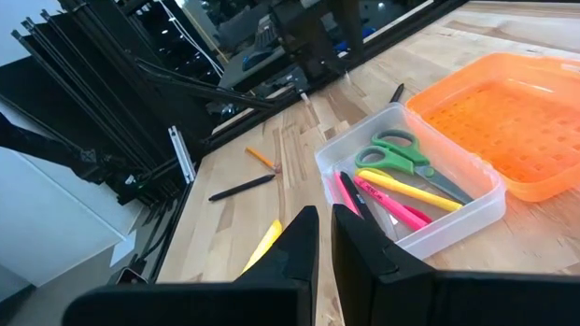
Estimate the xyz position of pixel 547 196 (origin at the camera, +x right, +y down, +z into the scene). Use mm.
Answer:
(198, 26, 227)

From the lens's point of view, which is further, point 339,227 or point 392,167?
point 392,167

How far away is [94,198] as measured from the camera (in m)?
2.977

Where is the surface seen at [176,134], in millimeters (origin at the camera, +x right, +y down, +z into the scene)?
(-276, -68, 744)

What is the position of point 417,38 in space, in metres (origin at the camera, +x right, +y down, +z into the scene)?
(0.276, -0.269, 0.651)

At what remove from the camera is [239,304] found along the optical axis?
35 millimetres

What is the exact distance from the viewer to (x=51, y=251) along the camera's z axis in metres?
3.008

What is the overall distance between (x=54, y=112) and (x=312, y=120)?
3.017 metres

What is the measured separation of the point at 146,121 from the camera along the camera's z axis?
115.09 inches

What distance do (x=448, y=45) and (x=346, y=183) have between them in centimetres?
36.6

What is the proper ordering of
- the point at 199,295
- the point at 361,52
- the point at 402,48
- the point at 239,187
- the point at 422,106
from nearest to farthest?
the point at 199,295 → the point at 361,52 → the point at 422,106 → the point at 239,187 → the point at 402,48

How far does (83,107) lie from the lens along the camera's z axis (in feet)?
8.733

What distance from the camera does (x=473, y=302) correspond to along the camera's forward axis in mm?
34

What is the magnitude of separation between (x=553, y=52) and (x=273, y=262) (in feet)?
1.578

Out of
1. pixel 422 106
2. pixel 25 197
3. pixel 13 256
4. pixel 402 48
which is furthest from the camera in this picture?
pixel 13 256

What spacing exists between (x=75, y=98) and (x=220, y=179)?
2.703 metres

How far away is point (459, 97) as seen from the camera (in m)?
0.395

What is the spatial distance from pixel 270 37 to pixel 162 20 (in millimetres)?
2836

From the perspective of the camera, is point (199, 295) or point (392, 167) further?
point (392, 167)

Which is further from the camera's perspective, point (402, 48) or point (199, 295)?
point (402, 48)

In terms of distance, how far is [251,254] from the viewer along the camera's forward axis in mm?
383

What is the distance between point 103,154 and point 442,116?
2.633 feet

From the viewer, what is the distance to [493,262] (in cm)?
22.2
